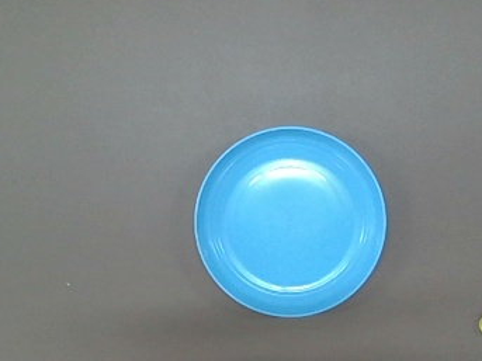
For the blue plate, the width is 19.8 cm.
